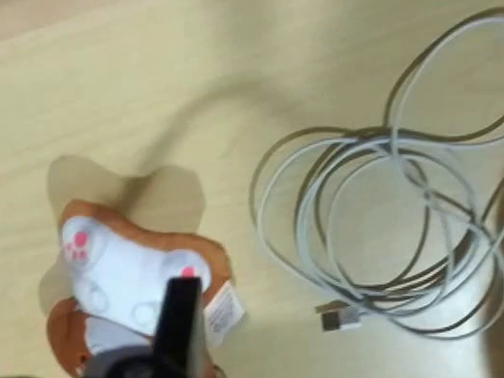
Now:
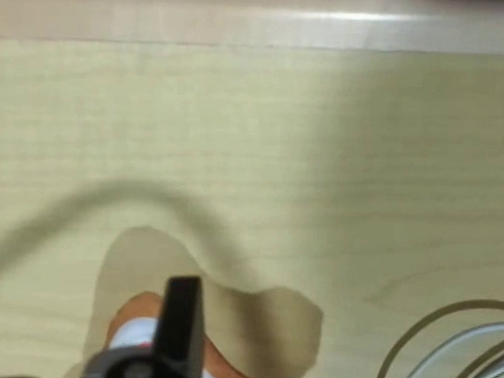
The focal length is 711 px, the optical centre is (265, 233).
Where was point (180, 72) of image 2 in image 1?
[40, 48]
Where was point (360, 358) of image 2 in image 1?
[232, 194]
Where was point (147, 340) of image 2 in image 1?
[78, 230]
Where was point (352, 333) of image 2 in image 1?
[221, 180]
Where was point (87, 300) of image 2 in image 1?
[48, 214]
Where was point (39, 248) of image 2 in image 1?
[5, 191]
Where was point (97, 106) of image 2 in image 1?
out of view
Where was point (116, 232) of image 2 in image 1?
[47, 165]
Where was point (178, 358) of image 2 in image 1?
on the gripper
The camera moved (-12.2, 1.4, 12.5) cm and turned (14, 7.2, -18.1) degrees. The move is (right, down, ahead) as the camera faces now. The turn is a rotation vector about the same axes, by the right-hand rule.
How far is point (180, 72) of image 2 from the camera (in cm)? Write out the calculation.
In image 1: (40, 48)
Lens distortion: small
With the camera's turn undone = (40, 48) rotated by (-14, -7.2, 18.1) degrees = (-6, 145)
Disparity in x = -6 - 180 = -186 px
Pixels from centre = -6 - 265 = -271 px
Depth = (focal length * move right - pixels from centre * move ahead) / disparity = (711 * (-12.2) - (-271) * 12.5) / (-186) = (-8674.2 - (-3387.5)) / (-186) = -5286.7 / (-186) = 28.4 cm
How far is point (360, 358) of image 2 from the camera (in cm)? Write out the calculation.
In image 1: (232, 194)
Lens distortion: small
With the camera's turn undone = (232, 194) rotated by (-14, -7.2, 18.1) degrees = (128, 344)
Disparity in x = 128 - 360 = -232 px
Pixels from centre = 128 - 265 = -137 px
Depth = (focal length * move right - pixels from centre * move ahead) / disparity = (711 * (-12.2) - (-137) * 12.5) / (-232) = (-8674.2 - (-1712.5)) / (-232) = -6961.7 / (-232) = 30.0 cm
